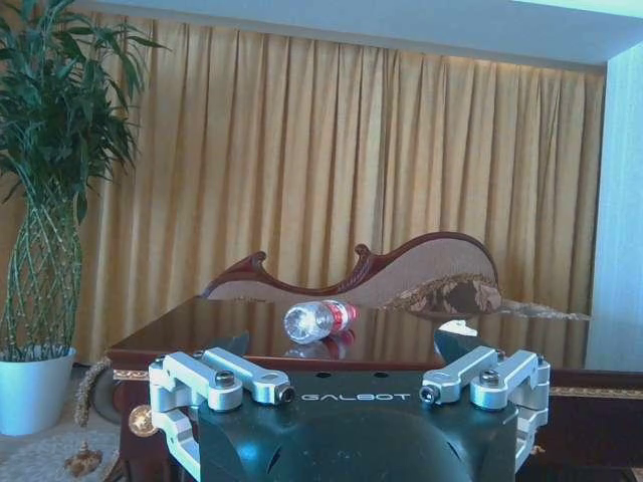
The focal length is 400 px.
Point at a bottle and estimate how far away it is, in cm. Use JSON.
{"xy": [308, 321], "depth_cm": 60.9}
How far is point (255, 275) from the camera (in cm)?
214.6
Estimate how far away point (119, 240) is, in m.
2.609
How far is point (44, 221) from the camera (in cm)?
187.3
